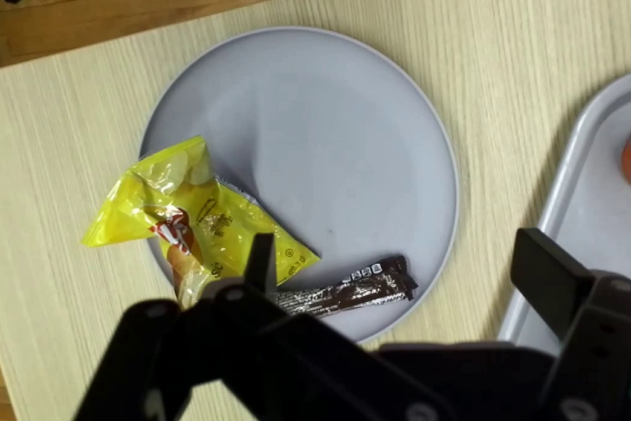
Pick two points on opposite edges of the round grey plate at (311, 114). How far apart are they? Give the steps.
True size ≈ 25.7 cm
Opposite edges: (206, 52), (441, 269)
Size in pixels = √((441 - 206)² + (269 - 52)²) = 320 px
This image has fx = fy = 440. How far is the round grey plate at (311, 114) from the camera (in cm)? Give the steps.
Depth = focal length × true size / size in pixels = 440 × 25.7 / 320 = 35.3 cm
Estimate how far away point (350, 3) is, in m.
0.34
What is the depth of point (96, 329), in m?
0.44
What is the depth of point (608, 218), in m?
0.33
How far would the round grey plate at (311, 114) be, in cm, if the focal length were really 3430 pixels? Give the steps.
Depth = focal length × true size / size in pixels = 3430 × 25.7 / 320 = 275.5 cm
